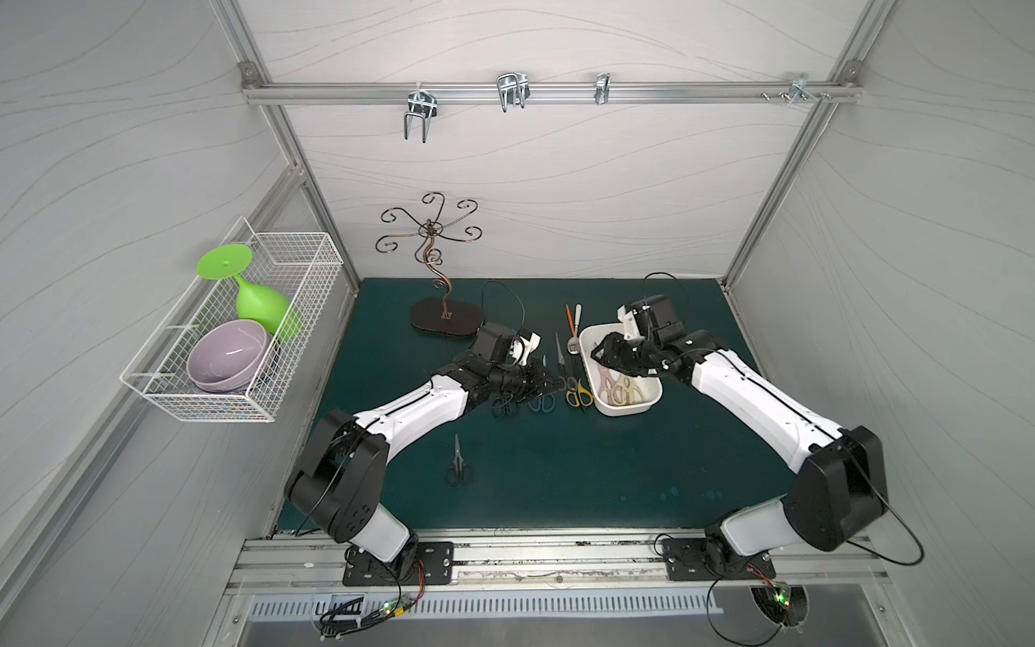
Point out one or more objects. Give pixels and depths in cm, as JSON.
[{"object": "dark grey handled scissors", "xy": [461, 471], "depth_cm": 86.5}, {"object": "small flat metal hook", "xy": [602, 88], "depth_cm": 80.0}, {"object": "right end metal hook", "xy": [799, 88], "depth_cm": 77.5}, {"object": "double prong metal hook", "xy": [421, 103], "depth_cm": 79.8}, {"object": "brown wire jewelry stand", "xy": [423, 314], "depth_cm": 113.4}, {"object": "horizontal aluminium rail", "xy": [254, 92], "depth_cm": 78.4}]
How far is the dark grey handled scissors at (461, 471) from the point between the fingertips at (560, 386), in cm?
29.2
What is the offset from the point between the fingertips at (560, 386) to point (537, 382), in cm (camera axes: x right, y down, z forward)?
-5.1, -2.3, -9.1
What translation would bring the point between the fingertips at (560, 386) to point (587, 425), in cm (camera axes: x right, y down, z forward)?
7.4, 11.3, 11.6
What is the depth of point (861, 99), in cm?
79.6
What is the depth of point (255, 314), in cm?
64.8
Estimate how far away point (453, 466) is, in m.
0.877
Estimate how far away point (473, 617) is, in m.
0.708
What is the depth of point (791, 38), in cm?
77.3
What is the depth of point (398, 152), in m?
0.940
